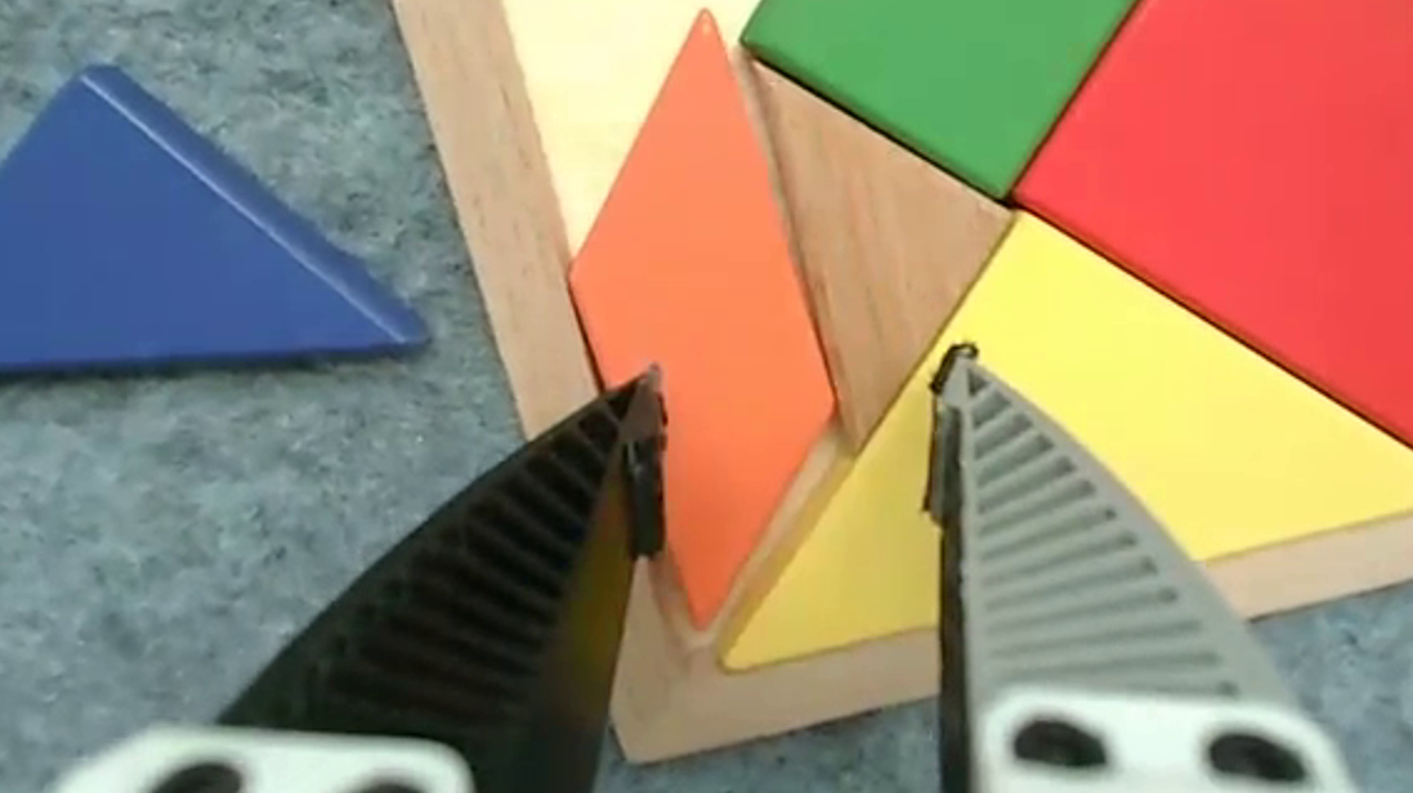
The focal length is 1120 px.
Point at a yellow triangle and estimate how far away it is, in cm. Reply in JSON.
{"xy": [1102, 417], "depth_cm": 13.5}
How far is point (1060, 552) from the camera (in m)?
0.09
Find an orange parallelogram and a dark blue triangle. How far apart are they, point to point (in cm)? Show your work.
Orange parallelogram: at (704, 293), depth ≈ 13.2 cm
Dark blue triangle: at (143, 245), depth ≈ 12.7 cm
Difference in the image plane ≈ 6.3 cm
Depth difference = 13.2 − 12.7 = 0.5 cm
Distance = √(difference in the image plane² + depth difference²) = √(6.3² + 0.5²) = 6.3 cm
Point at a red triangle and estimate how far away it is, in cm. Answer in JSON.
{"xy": [1277, 165], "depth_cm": 12.9}
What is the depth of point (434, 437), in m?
0.14
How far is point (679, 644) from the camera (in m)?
0.14
